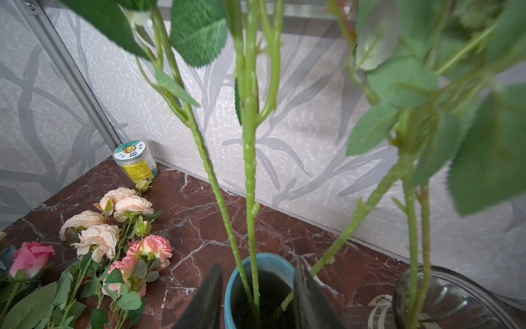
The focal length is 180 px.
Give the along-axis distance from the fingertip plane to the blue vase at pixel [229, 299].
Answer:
29 mm
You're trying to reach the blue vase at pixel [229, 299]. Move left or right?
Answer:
Left
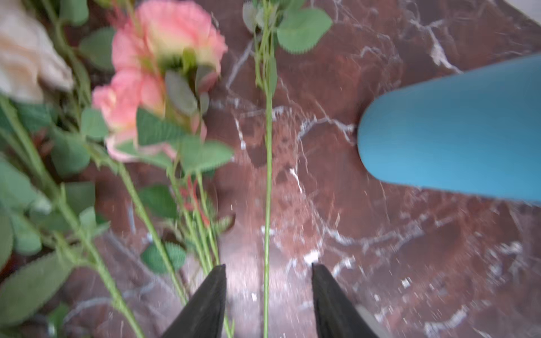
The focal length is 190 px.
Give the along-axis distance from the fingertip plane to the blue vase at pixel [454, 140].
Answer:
65 mm
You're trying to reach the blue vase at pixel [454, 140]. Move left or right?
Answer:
Right
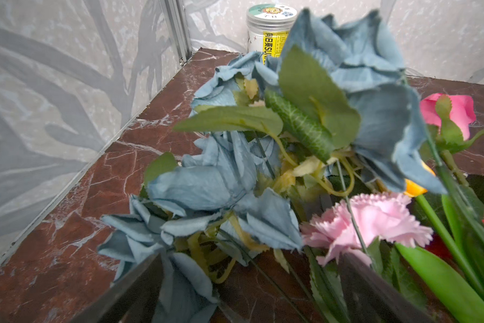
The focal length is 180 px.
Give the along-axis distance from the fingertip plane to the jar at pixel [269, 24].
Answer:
257 mm
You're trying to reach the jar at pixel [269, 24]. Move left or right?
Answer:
Right
